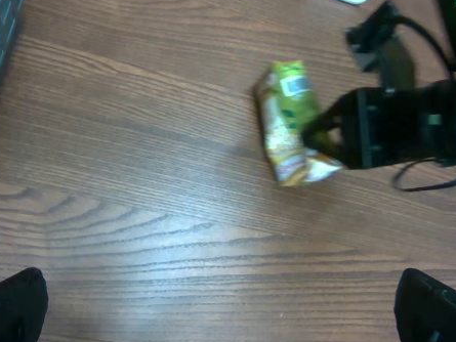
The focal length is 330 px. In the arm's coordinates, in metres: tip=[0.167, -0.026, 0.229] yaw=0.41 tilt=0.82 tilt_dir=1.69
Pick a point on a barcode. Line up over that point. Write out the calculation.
Barcode: at (294, 83)
Where the gripper would land: (139, 281)
Error right in the image ~ 0.146 m
Error up in the image ~ 0.209 m
Image right, in the arm's axes = (cos(yaw), sin(yaw)) = (cos(0.41), sin(0.41)) = (0.917, 0.399)
Image up, in the arm's axes = (-sin(yaw), cos(yaw)) = (-0.399, 0.917)
Move = error right * image right + error up * image up = 0.146 * (0.917, 0.399) + 0.209 * (-0.399, 0.917) = (0.050, 0.250) m
Target = tip + move = (0.167, -0.026) + (0.050, 0.250) = (0.217, 0.224) m
Length of the move = sqrt(0.050**2 + 0.250**2) = 0.255 m
Lined up before moving (within 0.02 m)? 0.255 >= 0.02, so no
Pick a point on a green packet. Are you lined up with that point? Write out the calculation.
Green packet: at (290, 109)
Where the gripper would land: (139, 281)
Error right in the image ~ 0.142 m
Error up in the image ~ 0.179 m
Image right, in the arm's axes = (cos(yaw), sin(yaw)) = (cos(0.41), sin(0.41)) = (0.917, 0.399)
Image up, in the arm's axes = (-sin(yaw), cos(yaw)) = (-0.399, 0.917)
Move = error right * image right + error up * image up = 0.142 * (0.917, 0.399) + 0.179 * (-0.399, 0.917) = (0.059, 0.221) m
Target = tip + move = (0.167, -0.026) + (0.059, 0.221) = (0.226, 0.195) m
Length of the move = sqrt(0.059**2 + 0.221**2) = 0.229 m
Lined up (within 0.02 m)? 0.229 >= 0.02, so no
